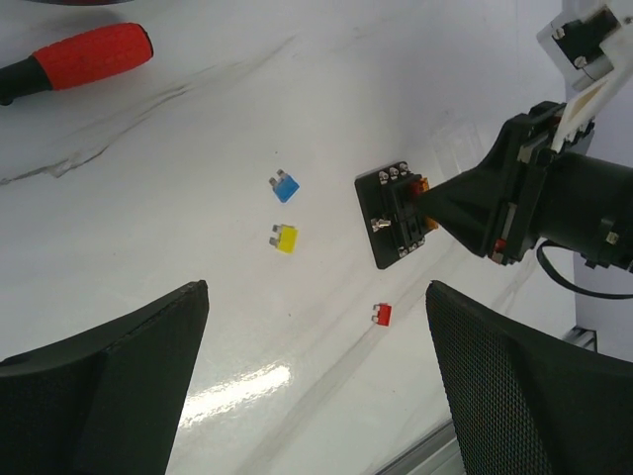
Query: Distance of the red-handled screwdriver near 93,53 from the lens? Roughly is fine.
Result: 195mm.
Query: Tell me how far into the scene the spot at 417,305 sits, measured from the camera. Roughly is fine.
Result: 389mm.
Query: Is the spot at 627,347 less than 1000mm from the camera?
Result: Yes.
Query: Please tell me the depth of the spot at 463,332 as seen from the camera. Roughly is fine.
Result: 109mm.
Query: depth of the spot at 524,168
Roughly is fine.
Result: 235mm.
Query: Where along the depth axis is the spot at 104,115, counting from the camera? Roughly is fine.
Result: 216mm.
